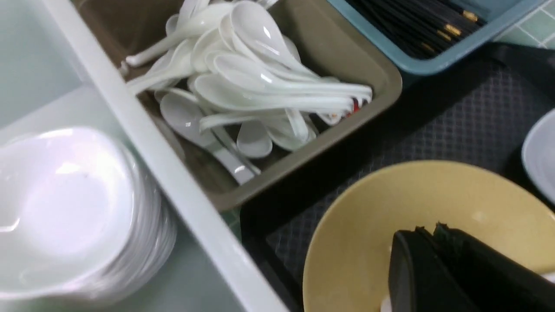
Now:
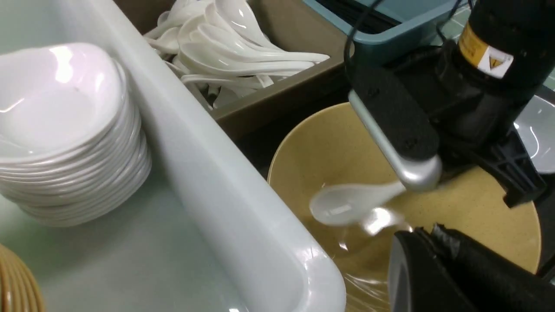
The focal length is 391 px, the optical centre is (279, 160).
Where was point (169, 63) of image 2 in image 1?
[183, 91]
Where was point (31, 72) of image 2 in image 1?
[33, 164]
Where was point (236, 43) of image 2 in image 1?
[260, 74]
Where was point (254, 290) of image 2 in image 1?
out of view
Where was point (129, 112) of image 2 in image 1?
[146, 204]
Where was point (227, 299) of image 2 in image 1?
out of view
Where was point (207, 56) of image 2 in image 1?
[228, 92]
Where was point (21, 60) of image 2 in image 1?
[20, 153]
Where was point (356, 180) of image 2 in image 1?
hidden
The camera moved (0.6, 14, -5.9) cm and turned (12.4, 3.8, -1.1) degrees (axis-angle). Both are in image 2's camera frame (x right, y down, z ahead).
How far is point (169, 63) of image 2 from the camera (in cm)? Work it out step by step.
Match in image 1: (183, 91)
Lens distortion: small
Corrected for the turn = (183, 91) rotated by (-12.4, -3.8, 1.1) degrees = (157, 174)
Shift in y = 174 - 63 = 111 px
Pixels from centre = 174 - 160 = 14 px
Depth = (focal length * move down - pixels from centre * move ahead) / shift = (391 * 14 - 14 * (-5.9)) / 111 = (5474 - (-82.6)) / 111 = 5556.6 / 111 = 50.1 cm
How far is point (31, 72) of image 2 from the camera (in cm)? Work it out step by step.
Match in image 1: (33, 164)
Lens distortion: small
Corrected for the turn = (33, 164) rotated by (-12.4, -3.8, 1.1) degrees = (-13, 247)
Shift in y = 247 - 72 = 175 px
Pixels from centre = 247 - 160 = 87 px
Depth = (focal length * move down - pixels from centre * move ahead) / shift = (391 * 14 - 87 * (-5.9)) / 175 = (5474 - (-513.3)) / 175 = 5987.3 / 175 = 34.2 cm
